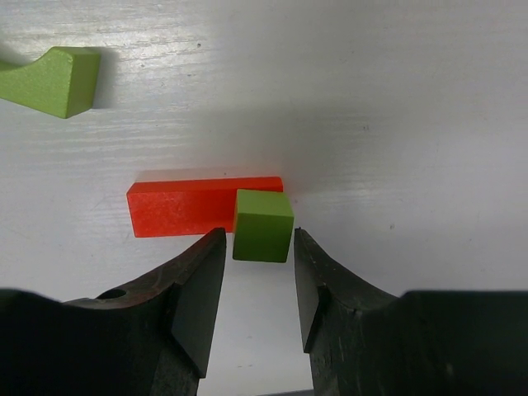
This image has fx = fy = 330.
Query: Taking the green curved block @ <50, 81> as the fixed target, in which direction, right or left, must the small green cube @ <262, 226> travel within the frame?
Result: left
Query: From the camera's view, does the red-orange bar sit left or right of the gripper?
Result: left
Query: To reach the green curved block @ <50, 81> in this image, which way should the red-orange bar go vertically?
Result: up
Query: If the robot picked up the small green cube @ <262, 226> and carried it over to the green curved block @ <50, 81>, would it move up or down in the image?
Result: up
